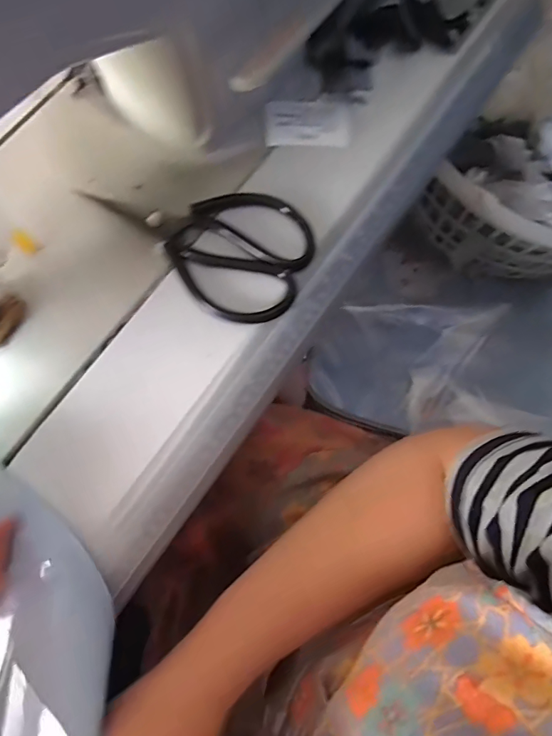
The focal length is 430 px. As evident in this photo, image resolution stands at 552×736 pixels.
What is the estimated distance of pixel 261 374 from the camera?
1.043ft

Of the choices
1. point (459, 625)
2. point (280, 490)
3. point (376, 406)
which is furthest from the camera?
point (376, 406)

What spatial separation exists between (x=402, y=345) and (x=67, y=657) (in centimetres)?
67.8

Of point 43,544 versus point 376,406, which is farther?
point 376,406

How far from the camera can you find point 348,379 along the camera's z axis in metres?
0.765

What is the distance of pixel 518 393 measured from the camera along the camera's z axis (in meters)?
0.690

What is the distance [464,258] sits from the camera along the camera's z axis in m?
0.673

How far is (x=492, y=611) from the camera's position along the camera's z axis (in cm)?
18.6

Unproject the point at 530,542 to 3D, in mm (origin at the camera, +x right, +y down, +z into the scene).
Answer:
(126, 86, 213)

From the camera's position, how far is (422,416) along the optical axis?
0.713 m

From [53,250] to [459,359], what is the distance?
2.007 ft

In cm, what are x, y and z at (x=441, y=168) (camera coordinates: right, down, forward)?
(20.0, -24.2, 51.9)

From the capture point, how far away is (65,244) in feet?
1.064

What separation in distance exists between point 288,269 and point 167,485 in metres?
0.179

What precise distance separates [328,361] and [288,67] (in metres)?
0.468

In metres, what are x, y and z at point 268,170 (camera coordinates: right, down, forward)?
(-0.006, -0.159, 0.346)

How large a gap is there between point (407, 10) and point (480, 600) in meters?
0.446

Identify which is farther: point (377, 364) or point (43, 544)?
point (377, 364)

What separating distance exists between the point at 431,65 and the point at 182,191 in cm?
24.7

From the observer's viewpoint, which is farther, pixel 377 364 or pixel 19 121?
pixel 377 364

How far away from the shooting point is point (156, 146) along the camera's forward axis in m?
0.351

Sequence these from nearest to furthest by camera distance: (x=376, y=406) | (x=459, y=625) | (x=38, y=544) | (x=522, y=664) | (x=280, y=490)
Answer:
(x=522, y=664) → (x=459, y=625) → (x=38, y=544) → (x=280, y=490) → (x=376, y=406)

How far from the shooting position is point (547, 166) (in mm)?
506
